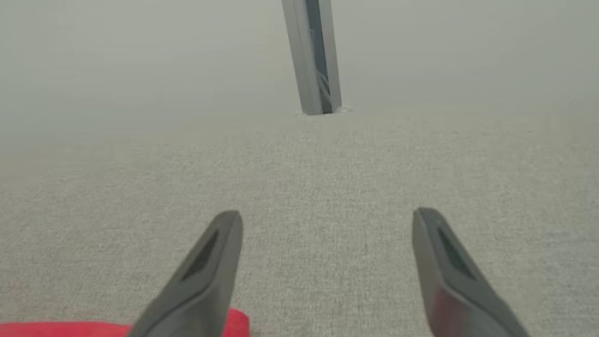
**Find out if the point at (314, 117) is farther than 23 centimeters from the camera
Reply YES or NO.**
YES

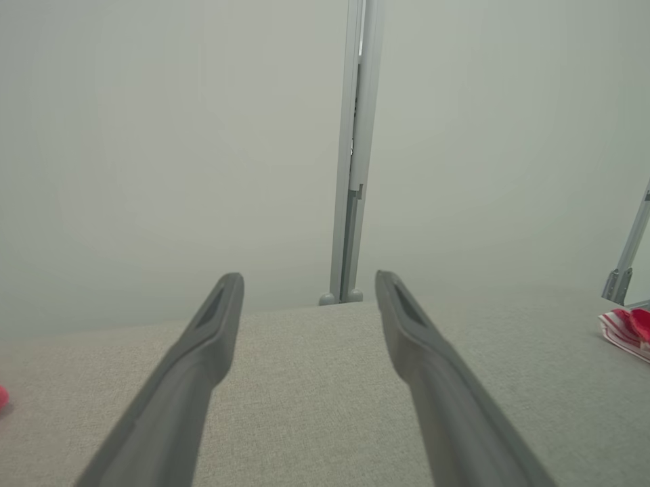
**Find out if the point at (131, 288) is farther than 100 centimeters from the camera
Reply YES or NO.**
NO

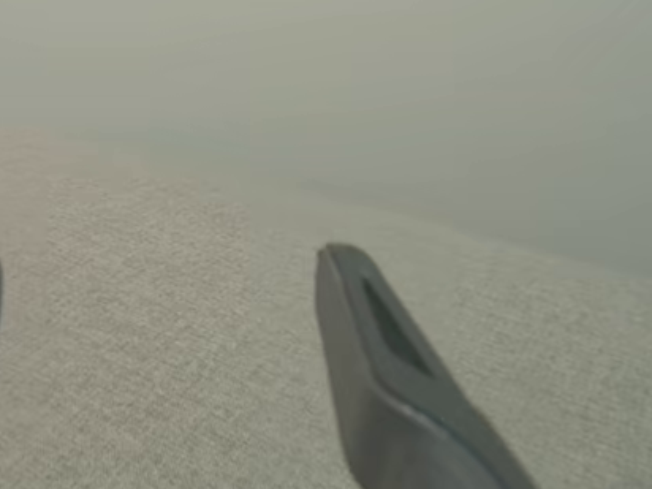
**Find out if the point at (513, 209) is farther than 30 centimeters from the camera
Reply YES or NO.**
YES

